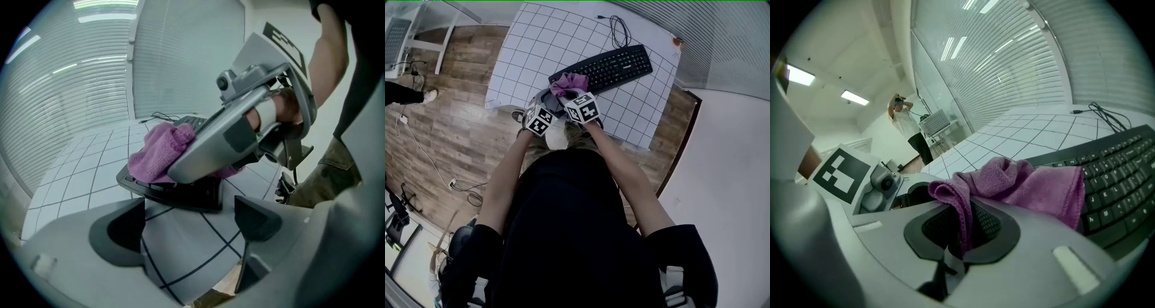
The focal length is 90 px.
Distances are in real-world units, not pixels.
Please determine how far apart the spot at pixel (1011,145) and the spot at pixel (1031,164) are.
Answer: 11.3cm
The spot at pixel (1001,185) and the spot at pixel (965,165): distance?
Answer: 16.1cm
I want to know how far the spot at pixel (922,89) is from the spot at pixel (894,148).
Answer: 299.8cm
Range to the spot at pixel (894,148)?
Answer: 369.2cm
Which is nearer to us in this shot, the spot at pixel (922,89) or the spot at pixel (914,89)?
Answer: the spot at pixel (922,89)
